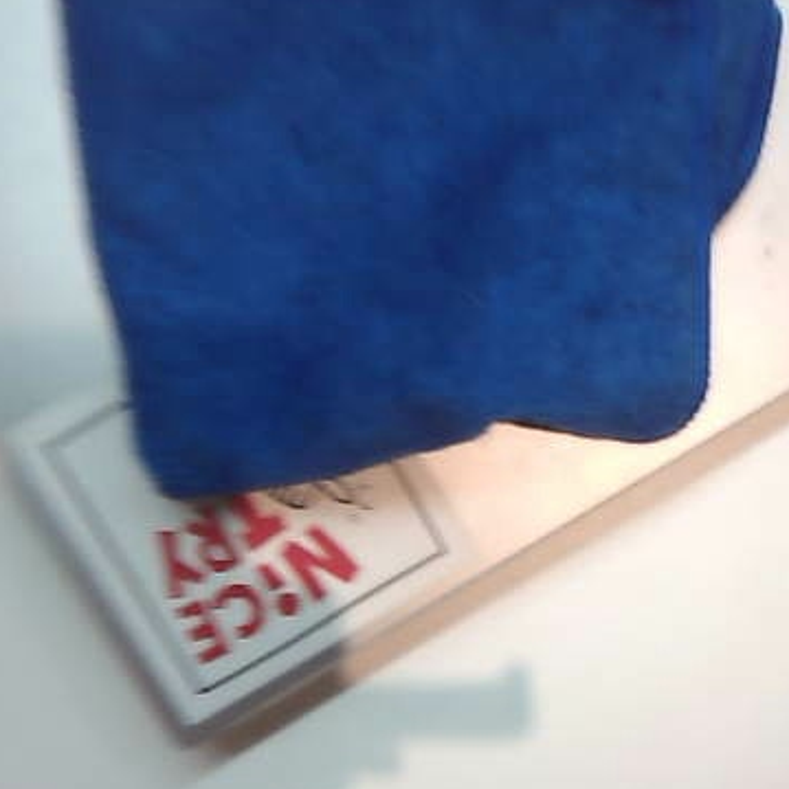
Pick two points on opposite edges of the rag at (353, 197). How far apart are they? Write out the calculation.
Physical size ≈ 16.4 cm
Edges: (91, 228), (759, 151)
Size in pixels = √((759 − 91)² + (228 − 151)²) = 672 px
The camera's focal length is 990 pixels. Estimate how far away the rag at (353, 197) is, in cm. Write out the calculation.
Depth = focal length × physical size ÷ size in pixels = 990 × 16.4 ÷ 672 = 24.2 cm
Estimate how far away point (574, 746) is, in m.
0.289
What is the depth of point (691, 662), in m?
0.288
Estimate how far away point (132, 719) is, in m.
0.291
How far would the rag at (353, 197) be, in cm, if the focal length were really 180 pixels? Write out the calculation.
Depth = focal length × physical size ÷ size in pixels = 180 × 16.4 ÷ 672 = 4.4 cm
